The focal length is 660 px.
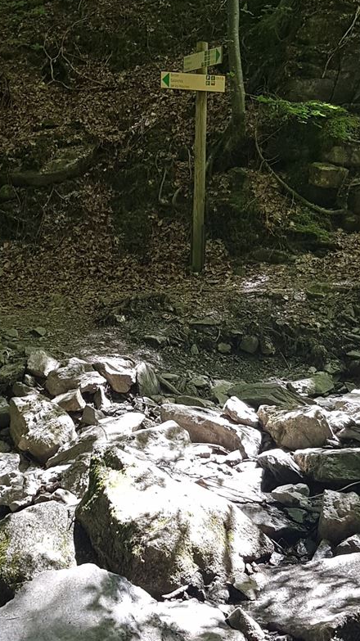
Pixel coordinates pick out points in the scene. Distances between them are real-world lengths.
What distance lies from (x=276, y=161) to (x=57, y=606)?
25.2 ft

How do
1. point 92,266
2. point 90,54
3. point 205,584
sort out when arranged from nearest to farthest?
1. point 205,584
2. point 92,266
3. point 90,54

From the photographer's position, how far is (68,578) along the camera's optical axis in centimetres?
324

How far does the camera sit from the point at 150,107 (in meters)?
10.3

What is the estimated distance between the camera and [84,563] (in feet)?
11.7

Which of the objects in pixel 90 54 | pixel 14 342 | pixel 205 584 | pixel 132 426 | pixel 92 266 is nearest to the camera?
pixel 205 584

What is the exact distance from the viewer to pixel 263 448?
5.16m

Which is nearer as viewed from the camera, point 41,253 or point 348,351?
point 348,351

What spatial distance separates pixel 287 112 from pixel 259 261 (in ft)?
7.53

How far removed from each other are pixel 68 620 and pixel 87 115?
29.1 feet

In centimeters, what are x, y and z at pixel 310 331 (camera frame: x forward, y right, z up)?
(726, 142, -12)

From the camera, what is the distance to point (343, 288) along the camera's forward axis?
7802 mm

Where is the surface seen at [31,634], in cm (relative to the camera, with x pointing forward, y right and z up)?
(294, -67, -141)

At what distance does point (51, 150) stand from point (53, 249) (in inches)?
69.4

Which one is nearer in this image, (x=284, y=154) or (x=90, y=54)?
(x=284, y=154)

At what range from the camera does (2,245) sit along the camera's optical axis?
31.5ft

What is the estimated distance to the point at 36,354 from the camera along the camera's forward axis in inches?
241

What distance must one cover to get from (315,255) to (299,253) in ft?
0.71

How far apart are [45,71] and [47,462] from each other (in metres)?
8.74

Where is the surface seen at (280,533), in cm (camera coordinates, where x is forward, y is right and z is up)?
(415, 63, -133)

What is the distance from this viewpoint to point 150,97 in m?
10.5

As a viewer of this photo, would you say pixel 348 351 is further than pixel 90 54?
No

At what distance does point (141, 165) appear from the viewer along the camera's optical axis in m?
9.74
